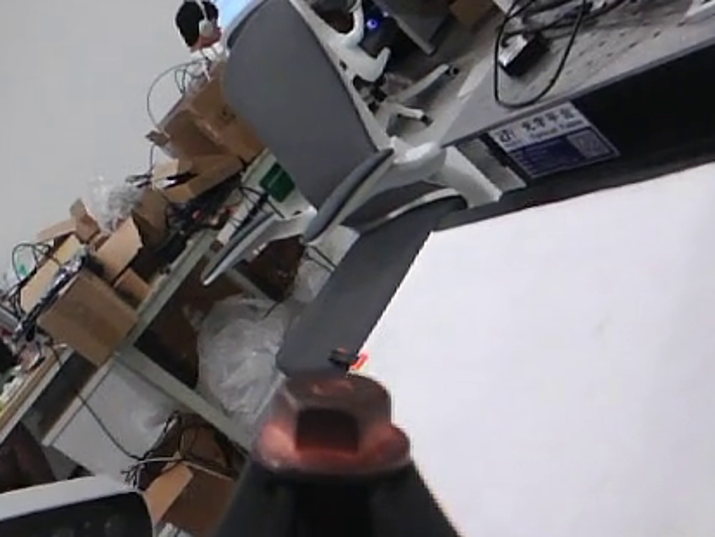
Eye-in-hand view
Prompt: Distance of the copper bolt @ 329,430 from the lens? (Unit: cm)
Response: 10.2 centimeters.

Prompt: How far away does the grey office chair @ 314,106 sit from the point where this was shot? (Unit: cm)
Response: 149.6 centimeters.

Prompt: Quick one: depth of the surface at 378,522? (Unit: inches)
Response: 3.8 inches.

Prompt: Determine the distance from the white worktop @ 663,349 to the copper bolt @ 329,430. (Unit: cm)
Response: 44.0 centimeters.

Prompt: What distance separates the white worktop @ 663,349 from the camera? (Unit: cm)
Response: 50.2 centimeters.

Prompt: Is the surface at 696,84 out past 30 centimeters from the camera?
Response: Yep.

